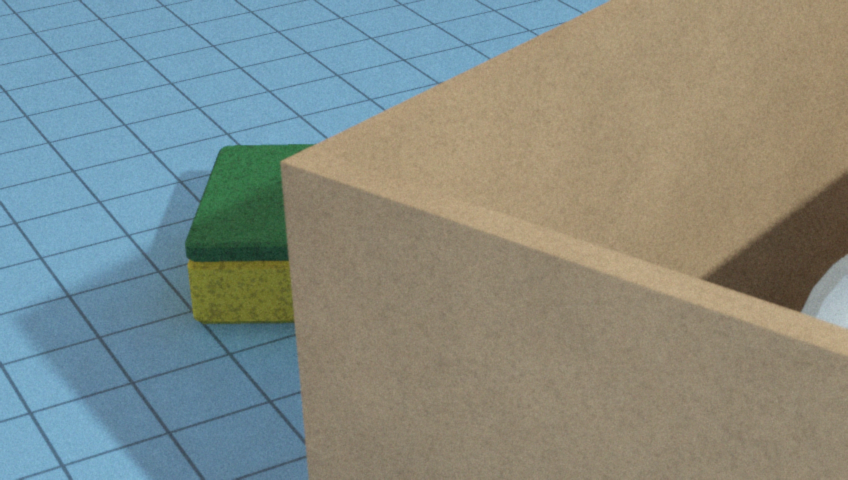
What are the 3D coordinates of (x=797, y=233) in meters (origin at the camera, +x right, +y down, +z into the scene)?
(0.099, -0.002, 0.459)

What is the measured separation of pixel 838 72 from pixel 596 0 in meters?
0.281

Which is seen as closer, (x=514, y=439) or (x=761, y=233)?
(x=514, y=439)

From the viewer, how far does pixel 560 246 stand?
0.896 feet

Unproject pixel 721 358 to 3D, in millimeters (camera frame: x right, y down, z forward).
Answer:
(44, 17, 256)

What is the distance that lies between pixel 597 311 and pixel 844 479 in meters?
0.045

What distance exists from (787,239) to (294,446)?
139mm

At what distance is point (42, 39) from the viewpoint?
712mm

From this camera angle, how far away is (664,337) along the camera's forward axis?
0.859 ft

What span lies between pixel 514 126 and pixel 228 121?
29.6 centimetres

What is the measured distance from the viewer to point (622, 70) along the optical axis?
0.372 meters

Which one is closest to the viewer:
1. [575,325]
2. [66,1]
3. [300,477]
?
[575,325]

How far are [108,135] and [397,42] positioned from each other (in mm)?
131

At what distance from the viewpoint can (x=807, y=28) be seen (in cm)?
43.2

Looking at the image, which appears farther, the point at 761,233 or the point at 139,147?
the point at 139,147

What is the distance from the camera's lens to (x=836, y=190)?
47.1 centimetres

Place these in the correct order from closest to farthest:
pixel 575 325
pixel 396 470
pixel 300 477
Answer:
1. pixel 575 325
2. pixel 396 470
3. pixel 300 477

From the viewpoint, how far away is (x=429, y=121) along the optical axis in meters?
0.325

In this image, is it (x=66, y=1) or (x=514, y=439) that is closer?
(x=514, y=439)

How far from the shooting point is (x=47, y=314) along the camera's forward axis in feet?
1.663

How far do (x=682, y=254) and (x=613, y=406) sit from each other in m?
0.145

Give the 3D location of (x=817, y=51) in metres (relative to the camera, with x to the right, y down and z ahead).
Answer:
(0.100, -0.048, 0.440)

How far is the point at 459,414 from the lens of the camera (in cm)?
30.0
